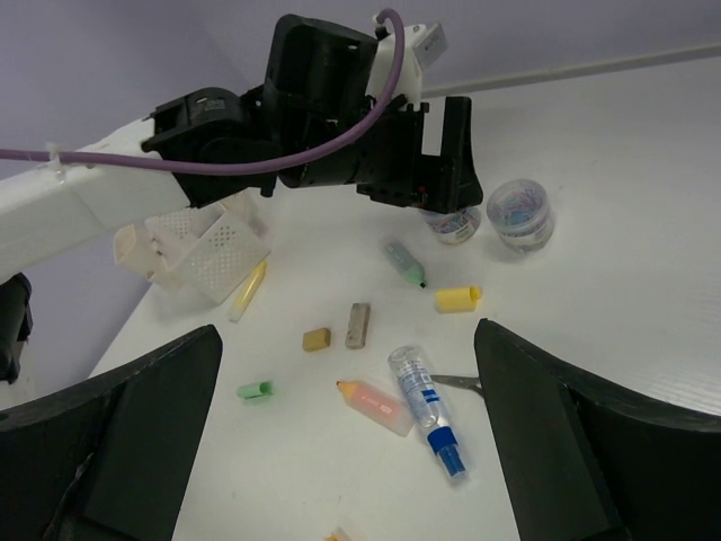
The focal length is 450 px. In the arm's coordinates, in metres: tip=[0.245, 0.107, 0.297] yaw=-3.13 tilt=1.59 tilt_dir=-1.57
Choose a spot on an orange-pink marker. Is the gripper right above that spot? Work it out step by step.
Orange-pink marker: at (377, 406)
Going straight down, the gripper lands at: (542, 512)
Gap right in the picture ≈ -0.130 m
Gap up in the picture ≈ 0.111 m
Picture right, in the arm's axes = (cos(yaw), sin(yaw)) = (cos(-3.13), sin(-3.13)) = (-1.000, -0.012)
Picture up, in the arm's axes = (-sin(yaw), cos(yaw)) = (0.012, -1.000)
Move = gap right × picture right + gap up × picture up = -0.130 × (-1.000, -0.012) + 0.111 × (0.012, -1.000) = (0.131, -0.109) m
Goal = tip + move = (0.245, 0.107) + (0.131, -0.109) = (0.376, -0.002) m
Length of the move = √(0.131² + (-0.109)²) = 0.170 m
Lined up (within 0.02 m)? 0.170 ≥ 0.02, so no
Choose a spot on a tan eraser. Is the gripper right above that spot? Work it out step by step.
Tan eraser: at (359, 325)
Going straight down, the gripper lands at: (542, 512)
Gap right in the picture ≈ -0.147 m
Gap up in the picture ≈ 0.212 m
Picture right, in the arm's axes = (cos(yaw), sin(yaw)) = (cos(-3.13), sin(-3.13)) = (-1.000, -0.012)
Picture up, in the arm's axes = (-sin(yaw), cos(yaw)) = (0.012, -1.000)
Move = gap right × picture right + gap up × picture up = -0.147 × (-1.000, -0.012) + 0.212 × (0.012, -1.000) = (0.150, -0.210) m
Goal = tip + move = (0.245, 0.107) + (0.150, -0.210) = (0.395, -0.103) m
Length of the move = √(0.150² + (-0.210)²) = 0.258 m
Lined up (within 0.02 m)? 0.258 ≥ 0.02, so no
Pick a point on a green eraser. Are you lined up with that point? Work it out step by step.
Green eraser: at (256, 390)
Going straight down, the gripper lands at: (542, 512)
Gap right in the picture ≈ -0.286 m
Gap up in the picture ≈ 0.163 m
Picture right, in the arm's axes = (cos(yaw), sin(yaw)) = (cos(-3.13), sin(-3.13)) = (-1.000, -0.012)
Picture up, in the arm's axes = (-sin(yaw), cos(yaw)) = (0.012, -1.000)
Move = gap right × picture right + gap up × picture up = -0.286 × (-1.000, -0.012) + 0.163 × (0.012, -1.000) = (0.288, -0.160) m
Goal = tip + move = (0.245, 0.107) + (0.288, -0.160) = (0.533, -0.053) m
Length of the move = √(0.288² + (-0.160)²) = 0.329 m
Lined up (within 0.02 m)? 0.329 ≥ 0.02, so no
